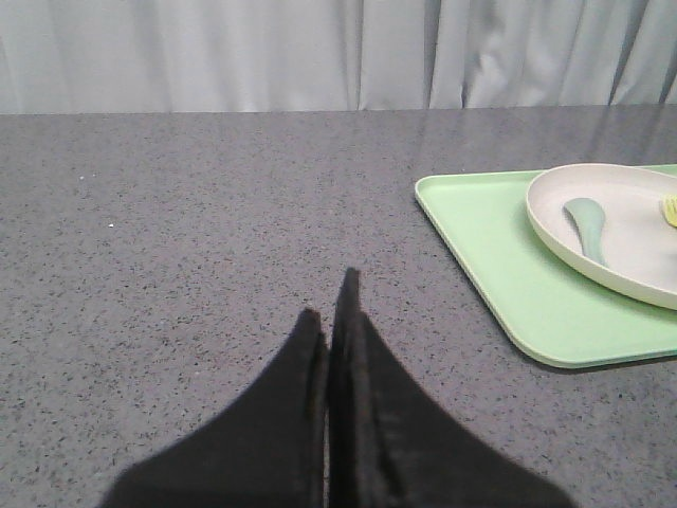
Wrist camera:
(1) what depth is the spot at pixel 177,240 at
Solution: approx. 45.1 cm
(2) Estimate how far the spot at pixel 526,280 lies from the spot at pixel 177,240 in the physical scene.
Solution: approx. 29.7 cm
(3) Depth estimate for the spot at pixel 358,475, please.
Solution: approx. 7.1 cm
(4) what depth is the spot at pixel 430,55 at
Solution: approx. 73.1 cm
